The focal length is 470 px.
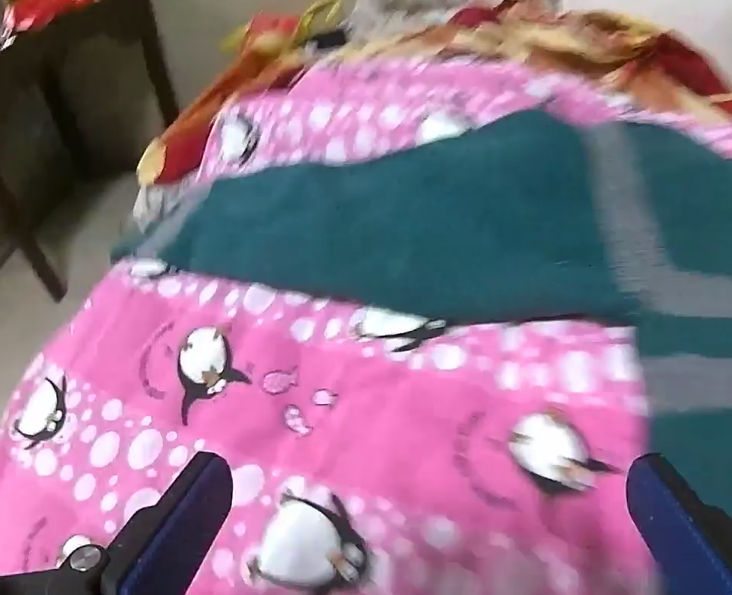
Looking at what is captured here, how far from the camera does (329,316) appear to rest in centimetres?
26.8

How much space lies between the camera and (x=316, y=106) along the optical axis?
37.2 cm

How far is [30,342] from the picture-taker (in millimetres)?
1320

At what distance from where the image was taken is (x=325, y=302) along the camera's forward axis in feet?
0.902

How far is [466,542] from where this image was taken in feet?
0.552

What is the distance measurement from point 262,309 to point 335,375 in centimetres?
6.8

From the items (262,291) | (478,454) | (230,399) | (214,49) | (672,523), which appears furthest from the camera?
(214,49)

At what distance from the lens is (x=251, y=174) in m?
0.358

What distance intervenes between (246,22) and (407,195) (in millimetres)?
1429

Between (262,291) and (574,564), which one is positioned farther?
(262,291)

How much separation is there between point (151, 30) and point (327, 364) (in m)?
1.775

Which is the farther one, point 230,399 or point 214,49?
point 214,49

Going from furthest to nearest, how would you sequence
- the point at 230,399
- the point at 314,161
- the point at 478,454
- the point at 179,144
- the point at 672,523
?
the point at 179,144 > the point at 314,161 > the point at 230,399 > the point at 478,454 > the point at 672,523

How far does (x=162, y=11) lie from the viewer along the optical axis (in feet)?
4.566

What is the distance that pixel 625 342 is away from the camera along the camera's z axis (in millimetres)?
218

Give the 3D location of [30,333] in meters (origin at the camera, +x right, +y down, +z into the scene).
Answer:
(-1.207, 0.109, 1.352)

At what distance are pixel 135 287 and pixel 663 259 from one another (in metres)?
0.344

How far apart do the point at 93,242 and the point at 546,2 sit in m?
1.766

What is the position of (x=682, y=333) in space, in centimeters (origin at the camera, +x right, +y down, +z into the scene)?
(16.6, 1.8, 20.6)

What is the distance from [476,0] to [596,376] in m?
0.839

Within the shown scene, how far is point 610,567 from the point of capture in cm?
14.4

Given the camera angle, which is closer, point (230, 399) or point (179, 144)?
point (230, 399)

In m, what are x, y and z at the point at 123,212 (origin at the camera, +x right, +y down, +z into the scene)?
(-1.045, -0.365, 1.789)
